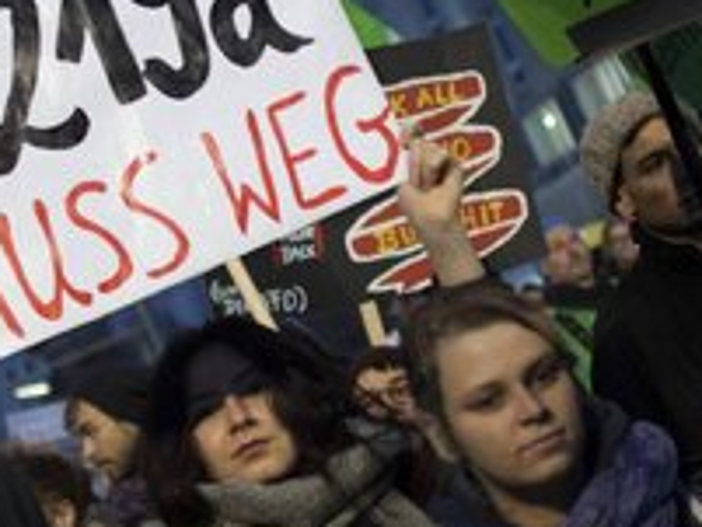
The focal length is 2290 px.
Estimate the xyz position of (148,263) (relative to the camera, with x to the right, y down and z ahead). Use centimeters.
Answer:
(-52, 0, 596)

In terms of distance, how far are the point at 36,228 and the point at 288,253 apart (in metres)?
4.04

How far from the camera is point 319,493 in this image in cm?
465

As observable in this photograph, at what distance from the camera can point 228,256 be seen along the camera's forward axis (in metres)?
5.95

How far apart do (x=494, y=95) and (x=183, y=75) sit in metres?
4.29

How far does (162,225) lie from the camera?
5992 mm

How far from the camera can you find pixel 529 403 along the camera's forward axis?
376cm

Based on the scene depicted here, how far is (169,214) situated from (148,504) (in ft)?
3.62

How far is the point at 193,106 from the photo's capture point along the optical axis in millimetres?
6043

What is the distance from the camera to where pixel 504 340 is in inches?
151

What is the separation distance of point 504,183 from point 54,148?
171 inches

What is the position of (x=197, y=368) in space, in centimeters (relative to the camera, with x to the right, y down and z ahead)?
(-32, 22, 488)

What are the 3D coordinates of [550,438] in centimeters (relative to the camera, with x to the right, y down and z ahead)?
(32, 28, 372)

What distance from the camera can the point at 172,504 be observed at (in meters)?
4.78

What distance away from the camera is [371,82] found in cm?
599

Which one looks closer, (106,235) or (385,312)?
(106,235)

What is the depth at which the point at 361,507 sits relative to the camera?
4.72 metres

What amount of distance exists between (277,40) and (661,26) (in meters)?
1.46

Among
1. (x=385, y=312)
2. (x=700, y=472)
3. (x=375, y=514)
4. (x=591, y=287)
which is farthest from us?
(x=385, y=312)

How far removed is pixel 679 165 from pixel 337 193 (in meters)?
0.90

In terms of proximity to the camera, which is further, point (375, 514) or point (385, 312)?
point (385, 312)

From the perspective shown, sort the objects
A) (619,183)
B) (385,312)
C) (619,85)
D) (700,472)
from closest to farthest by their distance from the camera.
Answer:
(700,472) < (619,183) < (385,312) < (619,85)

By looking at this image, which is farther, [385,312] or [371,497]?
[385,312]
